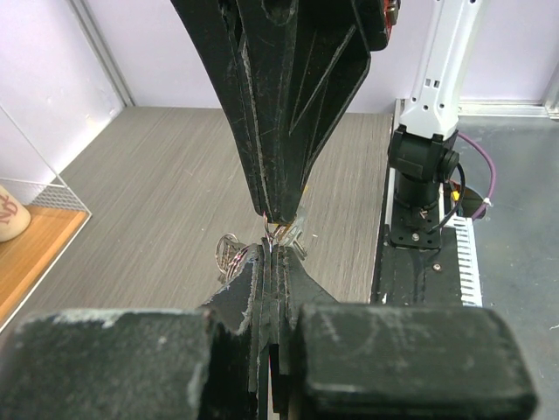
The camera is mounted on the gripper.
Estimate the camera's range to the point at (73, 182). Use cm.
73 cm
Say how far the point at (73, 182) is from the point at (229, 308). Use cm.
79 cm
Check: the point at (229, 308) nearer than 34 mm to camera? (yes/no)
no
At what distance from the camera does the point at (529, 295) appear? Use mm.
430 mm
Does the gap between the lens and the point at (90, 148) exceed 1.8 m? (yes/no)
no
